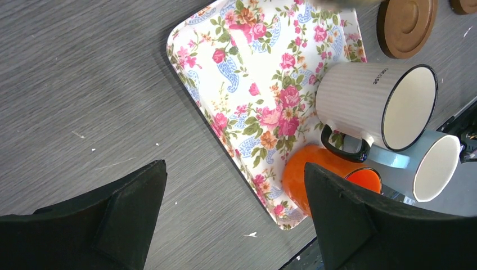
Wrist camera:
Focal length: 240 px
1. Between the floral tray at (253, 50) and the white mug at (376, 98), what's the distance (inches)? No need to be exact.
roughly 5 in
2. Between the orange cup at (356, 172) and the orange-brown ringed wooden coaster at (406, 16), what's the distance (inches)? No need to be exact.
roughly 10 in
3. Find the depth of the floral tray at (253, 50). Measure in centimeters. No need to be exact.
Close to 25 cm.
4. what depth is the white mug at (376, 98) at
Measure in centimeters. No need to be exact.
Around 23 cm.
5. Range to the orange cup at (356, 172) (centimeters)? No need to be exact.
25 cm or so.
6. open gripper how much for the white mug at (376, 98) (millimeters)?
84 mm or so.
